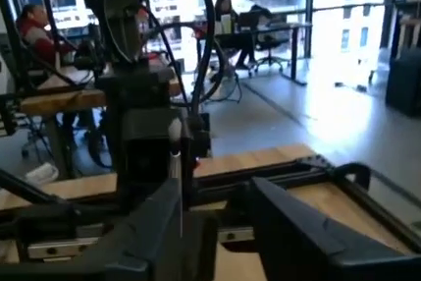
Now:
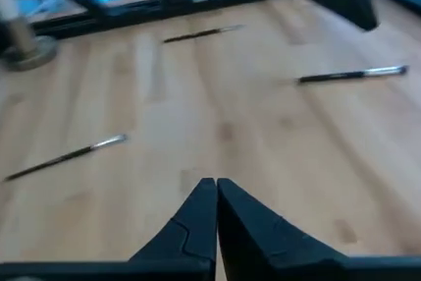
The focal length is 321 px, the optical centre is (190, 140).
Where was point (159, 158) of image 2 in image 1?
out of view
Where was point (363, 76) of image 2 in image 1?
out of view
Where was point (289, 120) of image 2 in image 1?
out of view
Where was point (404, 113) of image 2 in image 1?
out of view
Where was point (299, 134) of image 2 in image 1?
out of view
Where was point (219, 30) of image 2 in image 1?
hidden
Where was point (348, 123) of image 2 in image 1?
out of view
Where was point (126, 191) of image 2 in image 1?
out of view
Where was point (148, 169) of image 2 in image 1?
out of view
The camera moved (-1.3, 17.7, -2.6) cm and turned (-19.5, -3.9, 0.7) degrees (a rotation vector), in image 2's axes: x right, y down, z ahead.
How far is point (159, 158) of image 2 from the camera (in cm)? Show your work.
Match in image 1: out of view, so can't triangulate
Estimated depth ≈ 34.7 cm
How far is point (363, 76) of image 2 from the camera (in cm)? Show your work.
Match in image 1: out of view, so can't triangulate
Estimated depth ≈ 40.3 cm
